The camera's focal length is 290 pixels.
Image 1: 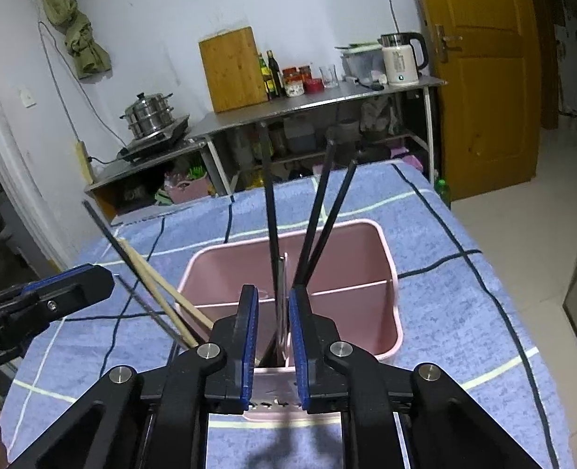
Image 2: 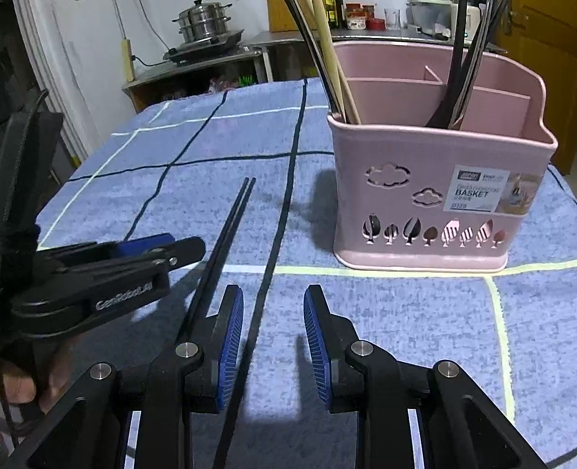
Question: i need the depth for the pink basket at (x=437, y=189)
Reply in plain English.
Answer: I'd say 150 millimetres.

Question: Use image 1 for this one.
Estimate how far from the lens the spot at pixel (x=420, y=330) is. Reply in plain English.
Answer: The depth is 262 millimetres.

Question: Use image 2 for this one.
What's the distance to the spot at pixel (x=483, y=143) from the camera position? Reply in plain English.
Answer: The depth is 119 millimetres.

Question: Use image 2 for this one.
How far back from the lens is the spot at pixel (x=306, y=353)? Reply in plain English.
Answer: Close to 165 millimetres.

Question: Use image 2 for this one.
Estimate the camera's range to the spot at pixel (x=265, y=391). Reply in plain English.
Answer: That's 150 millimetres.

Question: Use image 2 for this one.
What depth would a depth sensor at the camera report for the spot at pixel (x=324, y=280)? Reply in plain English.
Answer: Its depth is about 201 millimetres.

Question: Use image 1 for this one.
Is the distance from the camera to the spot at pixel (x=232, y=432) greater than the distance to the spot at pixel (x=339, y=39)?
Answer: No

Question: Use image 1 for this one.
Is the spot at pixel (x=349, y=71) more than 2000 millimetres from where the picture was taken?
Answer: No

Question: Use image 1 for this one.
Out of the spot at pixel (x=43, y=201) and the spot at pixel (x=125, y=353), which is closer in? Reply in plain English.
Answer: Pretty sure it's the spot at pixel (x=125, y=353).

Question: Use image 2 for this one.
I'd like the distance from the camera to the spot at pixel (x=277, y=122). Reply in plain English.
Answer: The camera is 394 millimetres from the spot at pixel (x=277, y=122).

